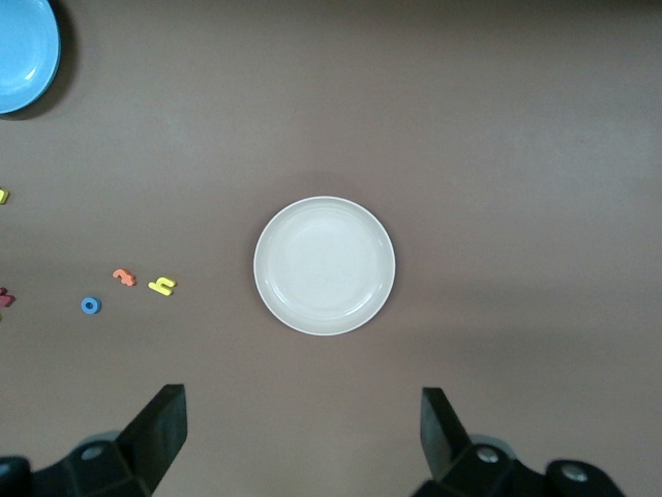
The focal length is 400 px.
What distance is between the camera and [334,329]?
58.2cm

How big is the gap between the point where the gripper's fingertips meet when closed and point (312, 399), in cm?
48.1

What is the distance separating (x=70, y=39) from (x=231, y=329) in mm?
467

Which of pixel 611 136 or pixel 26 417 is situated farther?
pixel 26 417

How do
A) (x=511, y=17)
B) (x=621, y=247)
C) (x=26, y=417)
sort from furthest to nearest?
(x=26, y=417) > (x=621, y=247) > (x=511, y=17)

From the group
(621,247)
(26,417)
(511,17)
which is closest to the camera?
(511,17)

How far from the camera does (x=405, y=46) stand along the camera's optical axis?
547 millimetres

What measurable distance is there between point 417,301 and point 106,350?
0.48 metres

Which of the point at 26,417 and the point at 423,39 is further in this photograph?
the point at 26,417

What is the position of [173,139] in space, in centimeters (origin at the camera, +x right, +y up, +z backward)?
(-22.8, 15.8, -56.7)

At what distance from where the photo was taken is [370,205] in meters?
0.57

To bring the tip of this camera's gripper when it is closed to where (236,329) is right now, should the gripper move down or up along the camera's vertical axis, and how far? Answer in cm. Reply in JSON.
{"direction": "down", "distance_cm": 6.0}

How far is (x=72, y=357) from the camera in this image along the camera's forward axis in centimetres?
61.2

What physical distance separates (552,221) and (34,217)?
2.486ft

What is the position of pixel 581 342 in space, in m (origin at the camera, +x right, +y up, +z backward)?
(0.372, -0.138, -0.595)

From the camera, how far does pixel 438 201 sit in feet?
1.88

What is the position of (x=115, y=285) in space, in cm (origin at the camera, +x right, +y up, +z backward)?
(-32.7, -5.3, -59.6)

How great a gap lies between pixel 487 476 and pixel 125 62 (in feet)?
2.12

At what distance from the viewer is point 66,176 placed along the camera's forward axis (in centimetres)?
57.7

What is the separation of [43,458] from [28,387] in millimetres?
119

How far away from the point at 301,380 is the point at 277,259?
191mm

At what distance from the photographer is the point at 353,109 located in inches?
21.98

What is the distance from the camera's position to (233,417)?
620 mm

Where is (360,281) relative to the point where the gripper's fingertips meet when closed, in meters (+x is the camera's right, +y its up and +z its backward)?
(0.050, 0.015, -0.420)

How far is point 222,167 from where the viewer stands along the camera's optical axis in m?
0.57

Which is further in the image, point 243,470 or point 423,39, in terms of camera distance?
point 243,470

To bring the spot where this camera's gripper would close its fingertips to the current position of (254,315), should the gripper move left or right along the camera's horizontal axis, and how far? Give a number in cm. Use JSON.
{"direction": "left", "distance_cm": 10.7}
